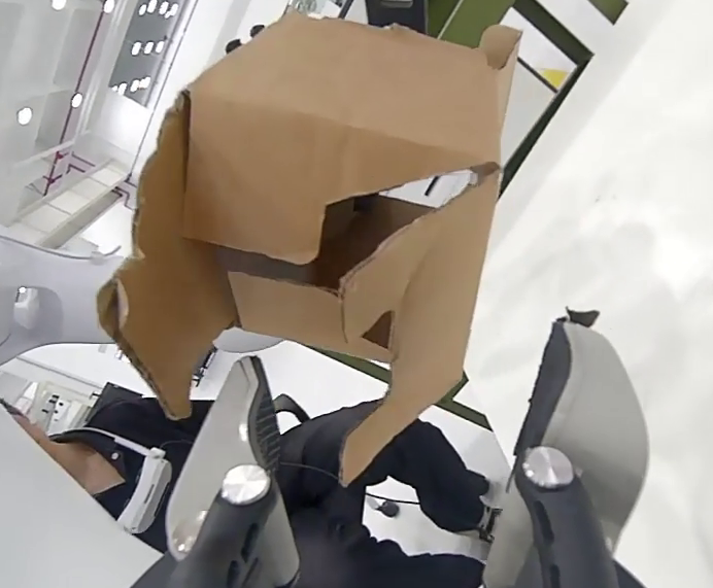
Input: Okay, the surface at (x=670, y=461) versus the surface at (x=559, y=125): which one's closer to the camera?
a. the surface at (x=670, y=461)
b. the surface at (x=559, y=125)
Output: a. the surface at (x=670, y=461)
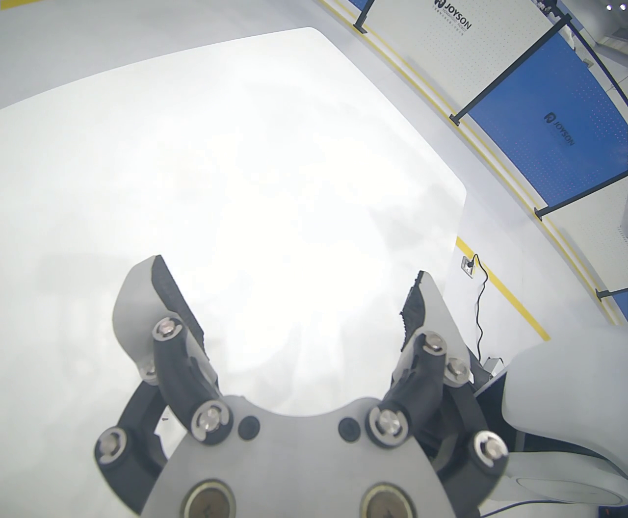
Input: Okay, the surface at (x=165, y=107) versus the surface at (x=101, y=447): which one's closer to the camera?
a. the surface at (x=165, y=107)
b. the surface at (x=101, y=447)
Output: b. the surface at (x=101, y=447)
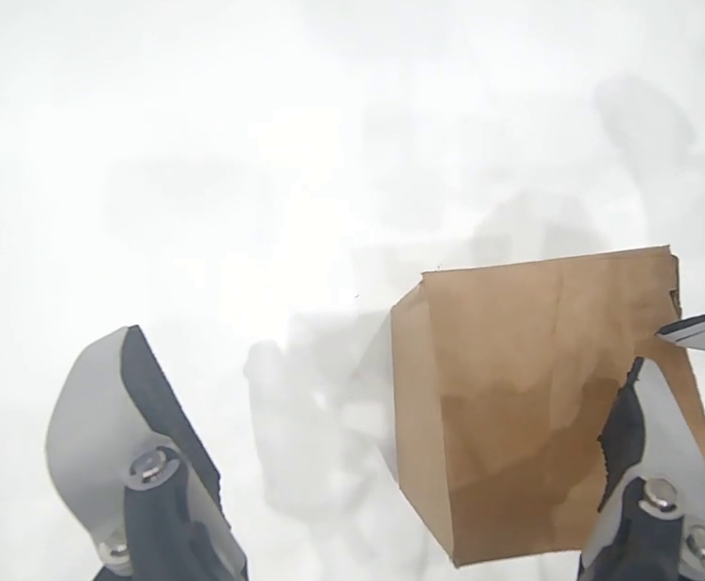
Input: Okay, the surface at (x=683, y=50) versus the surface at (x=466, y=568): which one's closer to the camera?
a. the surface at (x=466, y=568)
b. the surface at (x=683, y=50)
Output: a. the surface at (x=466, y=568)
